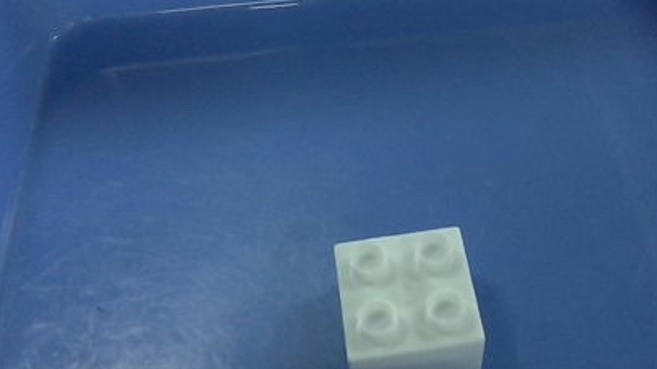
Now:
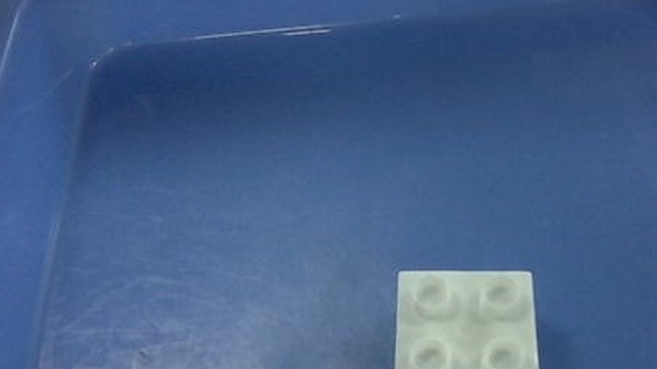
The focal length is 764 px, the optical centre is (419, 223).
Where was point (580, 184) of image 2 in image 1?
[522, 149]
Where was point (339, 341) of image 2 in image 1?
[290, 296]
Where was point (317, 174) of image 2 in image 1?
[272, 141]
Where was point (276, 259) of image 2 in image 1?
[231, 221]
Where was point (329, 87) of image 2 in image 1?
[284, 60]
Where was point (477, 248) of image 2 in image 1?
[423, 209]
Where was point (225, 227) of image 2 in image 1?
[182, 191]
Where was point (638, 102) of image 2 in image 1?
[579, 72]
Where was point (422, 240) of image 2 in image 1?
[372, 202]
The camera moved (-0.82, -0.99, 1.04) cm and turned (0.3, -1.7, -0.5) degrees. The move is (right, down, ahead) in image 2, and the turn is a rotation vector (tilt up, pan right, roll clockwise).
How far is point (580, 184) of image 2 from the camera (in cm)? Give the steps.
Match in image 1: (522, 149)
Lens distortion: small
Corrected for the turn = (522, 149) rotated by (-0.3, 1.7, 0.5) degrees = (546, 154)
Parallax in x = 546 - 580 = -34 px
Pixels from centre = 546 - 419 = 127 px
Depth = (focal length * move right - pixels from centre * move ahead) / parallax = (764 * (-0.82) - 127 * 1.04) / (-34) = (-626.48 - 132.08) / (-34) = -758.56 / (-34) = 22.3 cm
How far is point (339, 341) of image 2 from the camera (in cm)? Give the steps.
Match in image 1: (290, 296)
Lens distortion: small
Corrected for the turn = (290, 296) rotated by (-0.3, 1.7, 0.5) degrees = (312, 299)
Parallax in y = 299 - 341 = -42 px
Pixels from centre = 299 - 223 = 76 px
Depth = (focal length * move down - pixels from centre * move ahead) / parallax = (764 * (-0.99) - 76 * 1.04) / (-42) = (-756.36 - 79.04) / (-42) = -835.4 / (-42) = 19.9 cm
